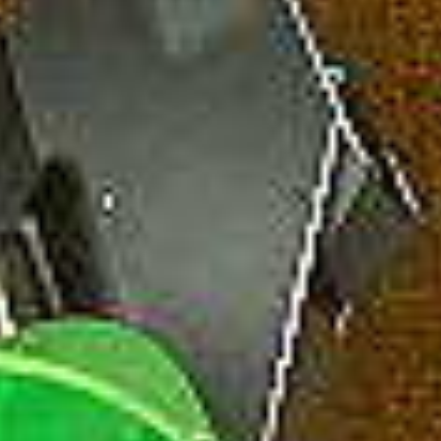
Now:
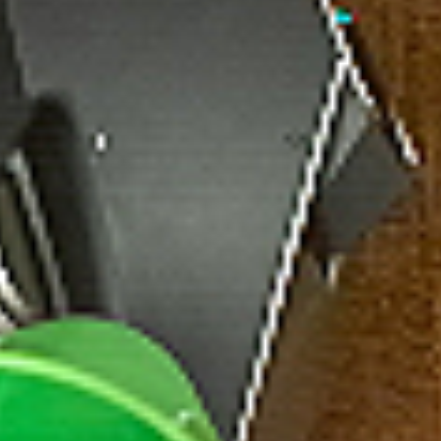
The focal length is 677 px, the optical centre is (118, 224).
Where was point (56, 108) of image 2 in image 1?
[63, 172]
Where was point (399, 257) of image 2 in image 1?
[414, 297]
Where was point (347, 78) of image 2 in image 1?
[340, 134]
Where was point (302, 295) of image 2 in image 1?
[310, 349]
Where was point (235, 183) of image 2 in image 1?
[239, 240]
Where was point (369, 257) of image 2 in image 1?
[383, 299]
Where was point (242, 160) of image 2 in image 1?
[246, 218]
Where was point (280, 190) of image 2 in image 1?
[283, 247]
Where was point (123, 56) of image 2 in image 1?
[127, 119]
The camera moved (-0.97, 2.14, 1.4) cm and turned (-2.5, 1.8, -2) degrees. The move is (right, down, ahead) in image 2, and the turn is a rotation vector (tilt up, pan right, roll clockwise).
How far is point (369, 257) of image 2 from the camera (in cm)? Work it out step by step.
Same point in image 1: (383, 299)
Lens distortion: small
With the camera's turn undone = (383, 299) rotated by (2.5, -1.8, 2) degrees = (356, 277)
Disparity in y = 277 - 257 = 20 px
Pixels from centre = 277 - 224 = 53 px
Depth = (focal length × move down - pixels from centre × move ahead) / disparity = (677 × 2.14 - 53 × 1.4) / 20 = (1448.78 - 74.2) / 20 = 1374.58 / 20 = 68.7 cm
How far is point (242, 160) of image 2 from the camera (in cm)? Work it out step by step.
Same point in image 1: (246, 218)
Lens distortion: small
With the camera's turn undone = (246, 218) rotated by (2.5, -1.8, 2) degrees = (225, 193)
Disparity in y = 193 - 160 = 33 px
Pixels from centre = 193 - 224 = -31 px
Depth = (focal length × move down - pixels from centre × move ahead) / disparity = (677 × 2.14 - (-31) × 1.4) / 33 = (1448.78 - (-43.4)) / 33 = 1492.18 / 33 = 45.2 cm
